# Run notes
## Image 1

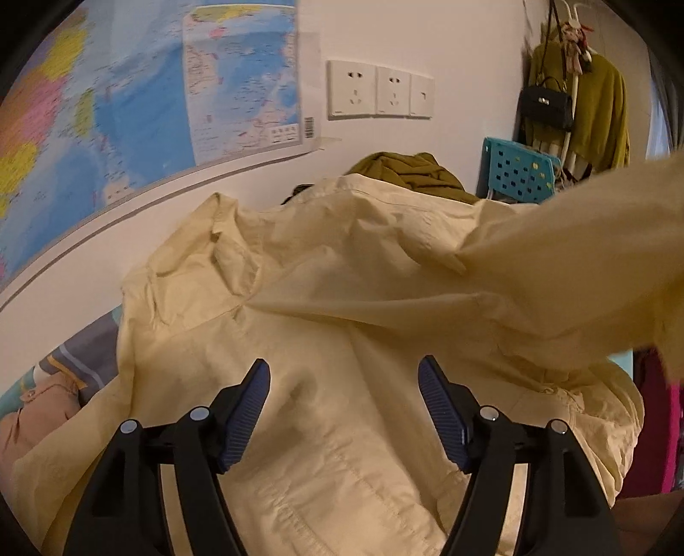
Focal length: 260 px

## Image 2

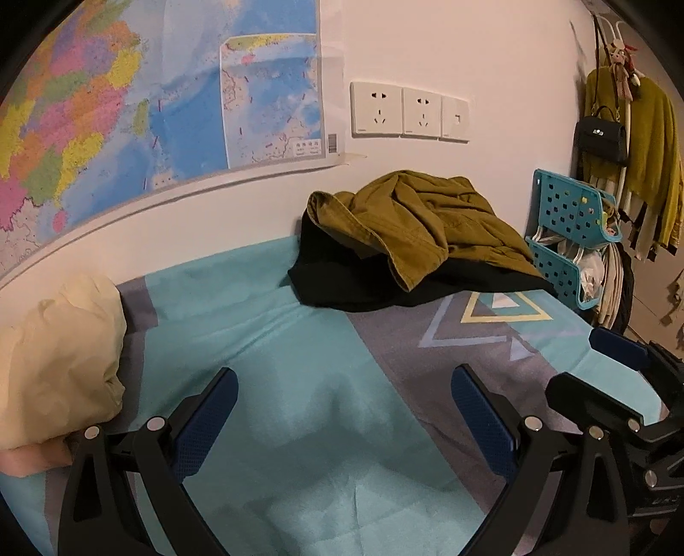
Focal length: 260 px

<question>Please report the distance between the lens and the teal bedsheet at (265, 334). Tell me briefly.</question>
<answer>Depth: 26.4 cm.</answer>
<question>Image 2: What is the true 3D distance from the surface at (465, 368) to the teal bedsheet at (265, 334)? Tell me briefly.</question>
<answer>~21.4 cm</answer>
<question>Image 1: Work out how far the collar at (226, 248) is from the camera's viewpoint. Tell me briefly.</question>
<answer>Depth: 25.5 cm.</answer>
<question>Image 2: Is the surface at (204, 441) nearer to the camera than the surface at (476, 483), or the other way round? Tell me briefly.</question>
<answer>That's the surface at (204, 441).</answer>
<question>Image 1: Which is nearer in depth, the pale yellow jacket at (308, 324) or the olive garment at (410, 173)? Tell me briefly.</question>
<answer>The pale yellow jacket is closer.</answer>
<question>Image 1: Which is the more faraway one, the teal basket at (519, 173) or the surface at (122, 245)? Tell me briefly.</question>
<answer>The teal basket at (519, 173), it's more distant.</answer>
